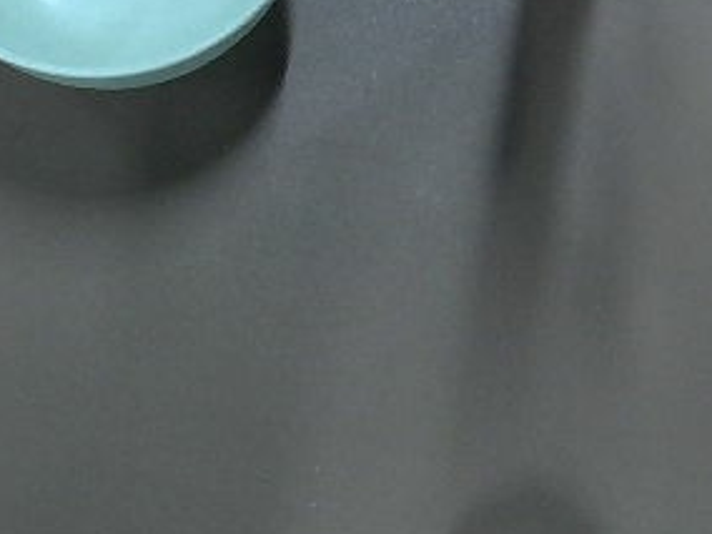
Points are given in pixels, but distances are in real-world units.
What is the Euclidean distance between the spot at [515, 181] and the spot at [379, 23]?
approx. 7.4 centimetres
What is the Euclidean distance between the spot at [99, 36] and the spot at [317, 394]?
approx. 14.4 centimetres
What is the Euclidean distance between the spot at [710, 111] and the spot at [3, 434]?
approx. 26.7 centimetres
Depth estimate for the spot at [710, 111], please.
approx. 41.3 centimetres
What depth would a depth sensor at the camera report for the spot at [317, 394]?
approx. 38.7 centimetres
